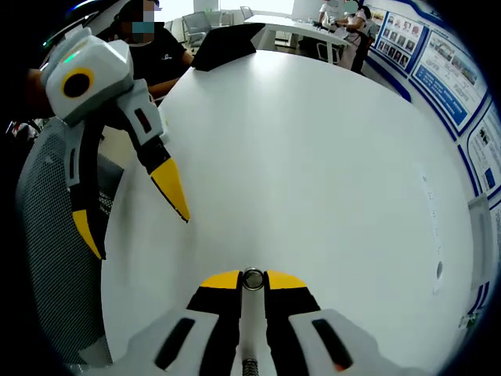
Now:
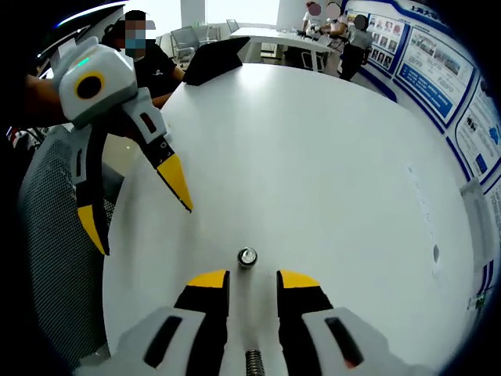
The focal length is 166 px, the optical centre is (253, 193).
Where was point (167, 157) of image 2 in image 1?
[162, 162]
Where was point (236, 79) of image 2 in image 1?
[247, 66]
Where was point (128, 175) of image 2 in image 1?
[128, 168]
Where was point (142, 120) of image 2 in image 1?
[137, 117]
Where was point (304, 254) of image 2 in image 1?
[308, 266]
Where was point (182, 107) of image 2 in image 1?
[189, 94]
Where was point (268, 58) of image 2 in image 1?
[282, 46]
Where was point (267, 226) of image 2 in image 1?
[272, 233]
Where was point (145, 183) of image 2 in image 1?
[145, 178]
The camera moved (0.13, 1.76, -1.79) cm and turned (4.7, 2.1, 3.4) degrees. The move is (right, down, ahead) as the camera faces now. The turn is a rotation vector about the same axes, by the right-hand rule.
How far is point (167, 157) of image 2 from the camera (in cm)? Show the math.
In image 1: (162, 162)
Lens distortion: too large to triangulate
Depth by eye ≈ 12.3 cm
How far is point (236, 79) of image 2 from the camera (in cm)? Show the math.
In image 1: (247, 66)
Lens distortion: too large to triangulate
Depth by eye ≈ 37.8 cm
